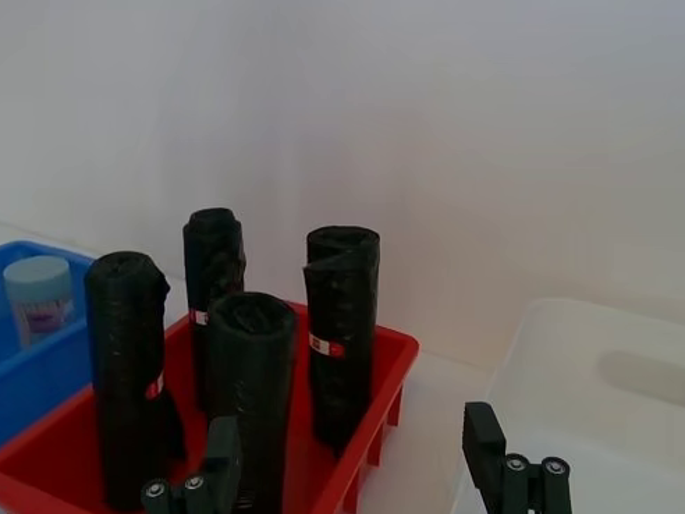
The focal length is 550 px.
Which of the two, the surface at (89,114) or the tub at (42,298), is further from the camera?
The surface at (89,114), it's more distant.
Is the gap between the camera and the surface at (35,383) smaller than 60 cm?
yes
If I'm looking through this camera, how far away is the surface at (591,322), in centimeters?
Somewhere near 39.0 cm.
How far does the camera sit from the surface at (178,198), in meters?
The depth is 0.593 m.
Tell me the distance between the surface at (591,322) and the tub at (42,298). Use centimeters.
I'd say 42.7 cm.
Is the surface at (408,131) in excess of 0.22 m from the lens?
yes
